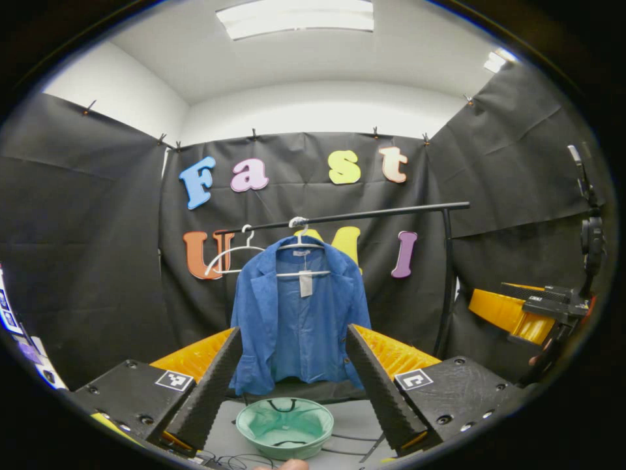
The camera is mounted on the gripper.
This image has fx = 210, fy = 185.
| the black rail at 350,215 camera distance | 51.6 cm. |
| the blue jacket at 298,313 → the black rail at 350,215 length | 36.5 cm. |
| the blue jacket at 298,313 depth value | 59.7 cm. |
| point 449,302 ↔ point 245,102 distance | 249.9 cm. |
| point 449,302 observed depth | 38.3 cm. |
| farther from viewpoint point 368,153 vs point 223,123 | Point 223,123. |
